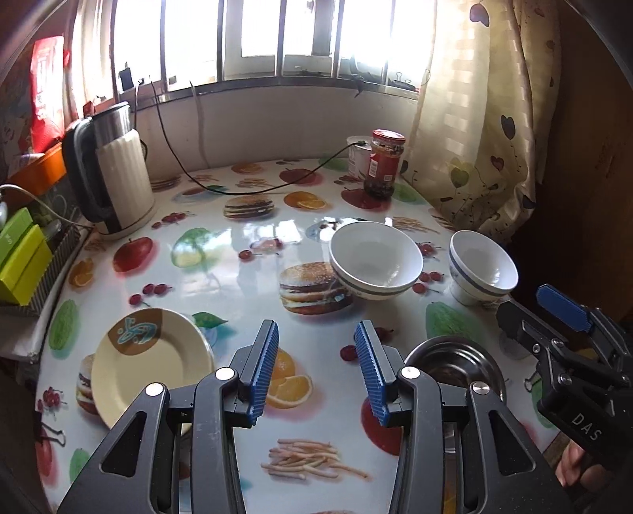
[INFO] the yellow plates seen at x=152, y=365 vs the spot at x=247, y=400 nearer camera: spot at x=247, y=400
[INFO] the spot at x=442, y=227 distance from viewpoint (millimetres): 421
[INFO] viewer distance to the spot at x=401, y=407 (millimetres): 65
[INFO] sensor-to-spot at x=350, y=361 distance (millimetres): 238
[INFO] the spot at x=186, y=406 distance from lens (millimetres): 62
